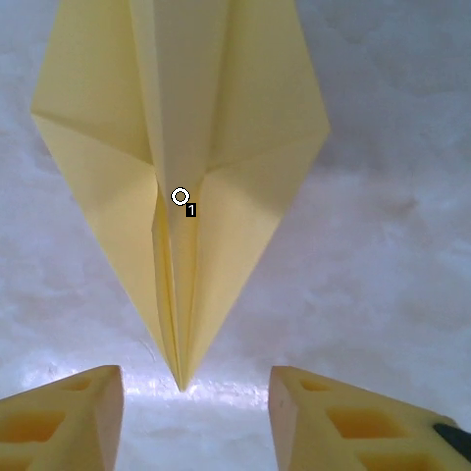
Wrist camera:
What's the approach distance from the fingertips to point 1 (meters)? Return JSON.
{"answer_m": 0.059}
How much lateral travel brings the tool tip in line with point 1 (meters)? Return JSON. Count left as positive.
{"left_m": 0.005}
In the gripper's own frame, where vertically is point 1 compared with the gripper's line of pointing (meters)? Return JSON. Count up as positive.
{"up_m": 0.027}
